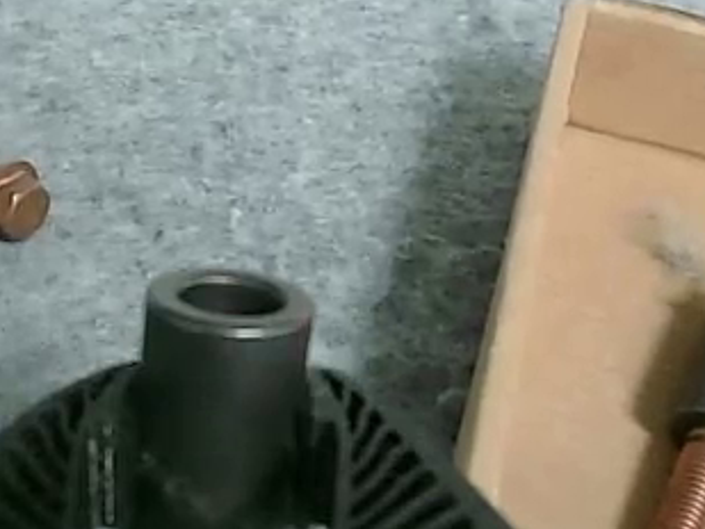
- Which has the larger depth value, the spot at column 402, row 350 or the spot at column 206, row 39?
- The spot at column 206, row 39
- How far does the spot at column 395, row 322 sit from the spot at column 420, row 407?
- 2.2 centimetres
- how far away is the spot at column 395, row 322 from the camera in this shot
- 23.8 centimetres
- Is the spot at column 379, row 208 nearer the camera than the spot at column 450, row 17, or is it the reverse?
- The spot at column 379, row 208
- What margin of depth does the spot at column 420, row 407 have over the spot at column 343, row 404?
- 10.2 centimetres
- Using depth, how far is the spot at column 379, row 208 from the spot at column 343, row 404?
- 14.2 centimetres
